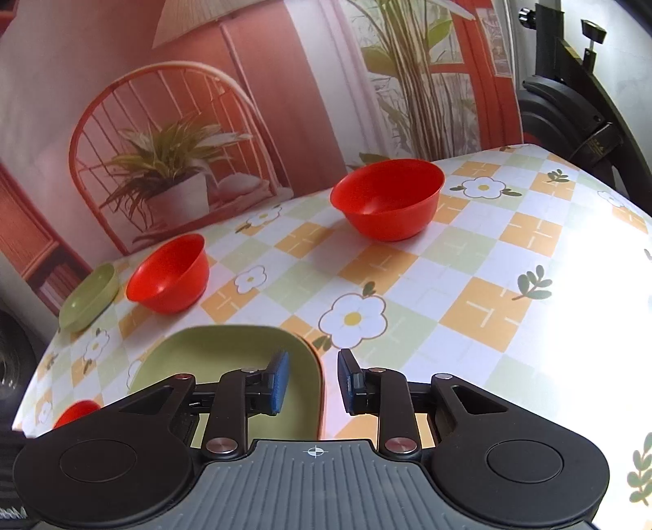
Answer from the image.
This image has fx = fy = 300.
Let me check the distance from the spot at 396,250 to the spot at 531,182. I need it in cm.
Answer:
21.2 centimeters.
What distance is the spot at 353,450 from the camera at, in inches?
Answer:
2.2 inches.
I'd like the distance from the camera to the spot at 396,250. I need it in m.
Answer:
0.289 meters.
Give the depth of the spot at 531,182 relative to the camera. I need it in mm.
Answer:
290 millimeters.
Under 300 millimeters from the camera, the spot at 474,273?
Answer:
Yes.
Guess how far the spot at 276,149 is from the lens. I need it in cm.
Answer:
52.9 centimeters.
